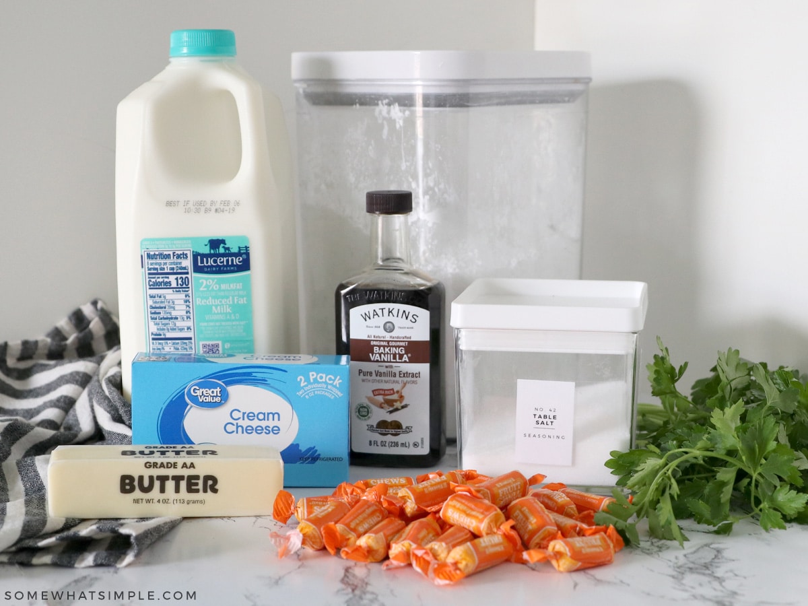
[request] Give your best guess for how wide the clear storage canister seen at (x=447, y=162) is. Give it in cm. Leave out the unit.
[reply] 18.3
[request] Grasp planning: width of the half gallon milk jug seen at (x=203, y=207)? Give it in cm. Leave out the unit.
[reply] 10.5
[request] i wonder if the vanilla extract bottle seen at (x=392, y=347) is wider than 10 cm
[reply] no
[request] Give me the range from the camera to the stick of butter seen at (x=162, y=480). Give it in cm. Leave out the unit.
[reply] 66.7
